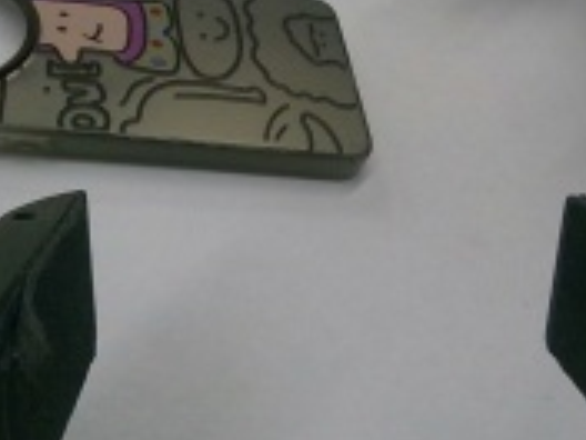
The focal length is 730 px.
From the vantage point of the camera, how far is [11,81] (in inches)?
7.89

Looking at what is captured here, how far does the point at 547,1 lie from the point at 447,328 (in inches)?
7.66

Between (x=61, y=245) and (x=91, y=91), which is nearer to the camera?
(x=61, y=245)

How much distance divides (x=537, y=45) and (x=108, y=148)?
19.6cm

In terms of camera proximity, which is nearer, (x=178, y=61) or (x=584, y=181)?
(x=178, y=61)

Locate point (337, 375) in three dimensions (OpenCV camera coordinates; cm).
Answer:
(1.1, 4.0, 18.6)

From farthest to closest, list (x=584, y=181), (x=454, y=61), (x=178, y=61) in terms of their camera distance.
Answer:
(x=454, y=61) → (x=584, y=181) → (x=178, y=61)

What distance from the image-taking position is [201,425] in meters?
0.167

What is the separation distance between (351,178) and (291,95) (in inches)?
1.27

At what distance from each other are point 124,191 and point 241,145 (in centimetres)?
3.6

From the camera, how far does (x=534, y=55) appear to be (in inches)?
11.98

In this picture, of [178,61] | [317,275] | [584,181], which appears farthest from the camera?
[584,181]

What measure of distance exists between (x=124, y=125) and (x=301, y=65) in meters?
0.067

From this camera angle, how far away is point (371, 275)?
209mm

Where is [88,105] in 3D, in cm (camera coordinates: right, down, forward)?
(-5.8, -3.3, 20.3)

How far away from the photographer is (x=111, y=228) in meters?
0.194

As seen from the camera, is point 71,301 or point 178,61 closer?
point 71,301

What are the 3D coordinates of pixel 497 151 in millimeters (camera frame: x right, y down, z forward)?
(72, -24, 260)

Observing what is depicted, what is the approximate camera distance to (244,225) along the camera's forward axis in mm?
208

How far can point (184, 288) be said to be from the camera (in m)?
0.189

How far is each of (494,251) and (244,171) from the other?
0.267 feet

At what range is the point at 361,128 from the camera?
0.751 ft

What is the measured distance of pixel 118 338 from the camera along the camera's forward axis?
0.174 m
